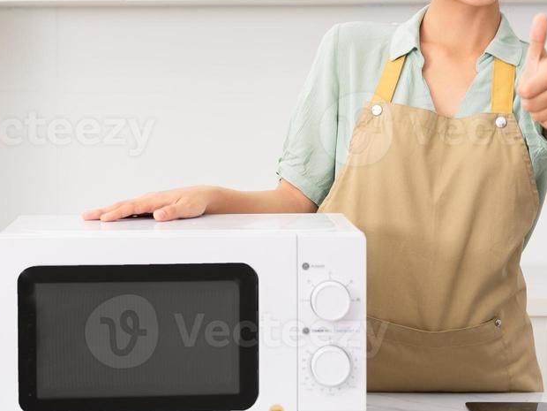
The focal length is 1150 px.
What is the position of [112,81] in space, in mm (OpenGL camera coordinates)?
(-388, 297, -2747)

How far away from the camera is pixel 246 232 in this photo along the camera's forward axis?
1138mm

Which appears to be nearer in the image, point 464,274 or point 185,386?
point 185,386

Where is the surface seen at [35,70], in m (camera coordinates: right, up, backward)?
(-0.57, 0.32, -2.73)

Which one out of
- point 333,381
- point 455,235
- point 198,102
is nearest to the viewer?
point 333,381

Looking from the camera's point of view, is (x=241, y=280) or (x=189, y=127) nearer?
(x=241, y=280)

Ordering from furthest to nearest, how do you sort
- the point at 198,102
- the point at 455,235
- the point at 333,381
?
the point at 198,102, the point at 455,235, the point at 333,381

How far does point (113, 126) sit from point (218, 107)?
0.85 feet

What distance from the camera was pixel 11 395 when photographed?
1106mm

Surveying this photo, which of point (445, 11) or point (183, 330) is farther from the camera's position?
point (445, 11)

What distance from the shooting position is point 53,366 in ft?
3.68

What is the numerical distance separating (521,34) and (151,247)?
1811mm

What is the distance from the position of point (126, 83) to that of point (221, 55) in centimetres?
24

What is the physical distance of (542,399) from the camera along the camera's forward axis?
1360 millimetres

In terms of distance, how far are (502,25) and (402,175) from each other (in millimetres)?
249

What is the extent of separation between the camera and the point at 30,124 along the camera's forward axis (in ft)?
9.00

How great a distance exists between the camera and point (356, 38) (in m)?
1.60

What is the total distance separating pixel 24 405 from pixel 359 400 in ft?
1.06

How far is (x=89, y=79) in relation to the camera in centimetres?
274

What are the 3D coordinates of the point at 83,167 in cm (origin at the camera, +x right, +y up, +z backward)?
(-46, 9, -277)

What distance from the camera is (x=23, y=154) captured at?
275 cm

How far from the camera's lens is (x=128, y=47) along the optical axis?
274 centimetres

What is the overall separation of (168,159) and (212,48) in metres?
0.29
